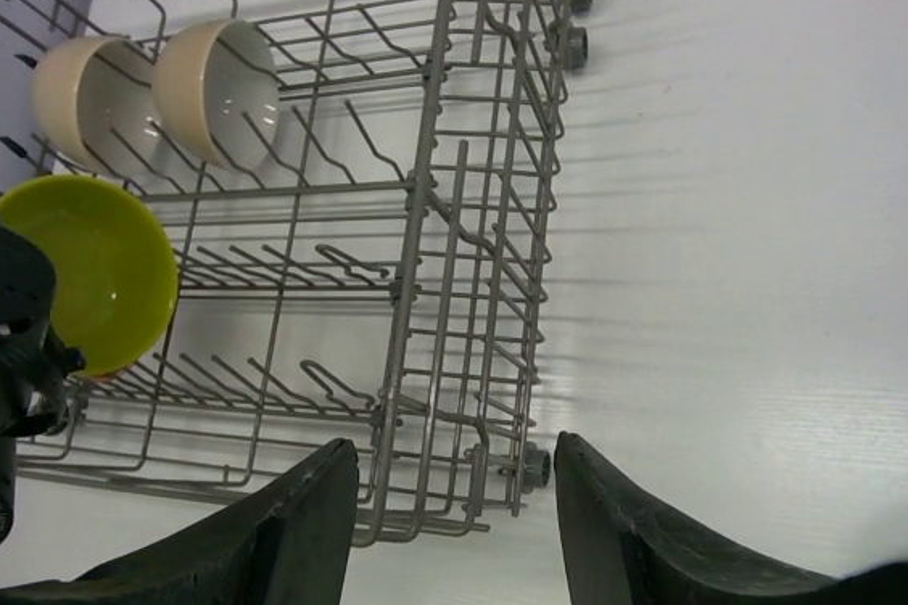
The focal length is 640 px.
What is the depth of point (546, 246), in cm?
48.3
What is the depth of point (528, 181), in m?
0.48
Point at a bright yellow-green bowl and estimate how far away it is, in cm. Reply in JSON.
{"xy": [105, 243], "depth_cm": 40.0}
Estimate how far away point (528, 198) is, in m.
0.48
